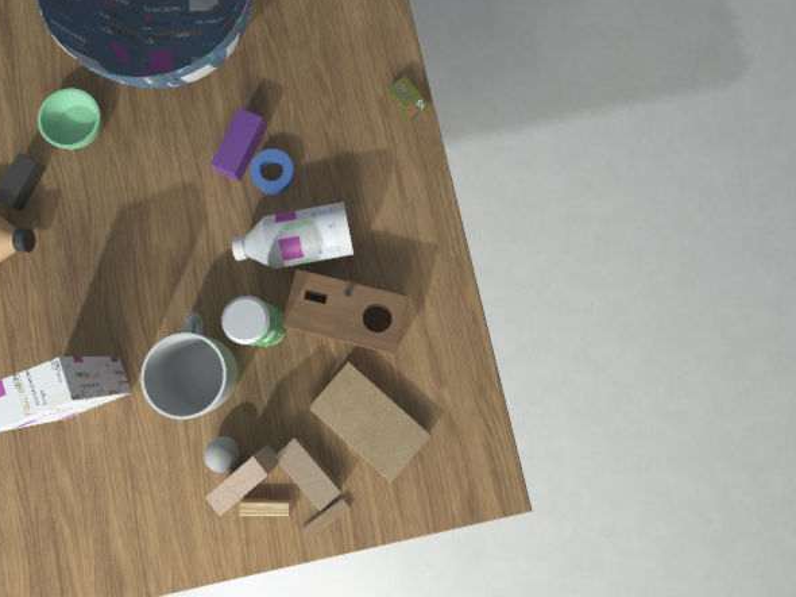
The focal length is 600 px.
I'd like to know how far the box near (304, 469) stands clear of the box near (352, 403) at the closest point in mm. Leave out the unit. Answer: 37
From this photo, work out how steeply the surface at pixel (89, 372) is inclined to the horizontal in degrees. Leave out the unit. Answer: 90
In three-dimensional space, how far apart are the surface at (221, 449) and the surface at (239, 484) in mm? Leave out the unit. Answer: 71
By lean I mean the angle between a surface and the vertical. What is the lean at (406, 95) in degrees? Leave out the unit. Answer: 89
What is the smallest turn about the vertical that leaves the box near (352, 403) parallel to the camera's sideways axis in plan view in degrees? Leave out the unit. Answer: 41
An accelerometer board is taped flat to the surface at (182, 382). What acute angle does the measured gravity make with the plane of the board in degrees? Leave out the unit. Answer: 90
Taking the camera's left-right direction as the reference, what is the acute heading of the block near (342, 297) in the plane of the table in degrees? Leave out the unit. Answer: 14
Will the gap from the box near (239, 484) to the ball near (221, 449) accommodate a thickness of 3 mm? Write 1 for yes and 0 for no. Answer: 1
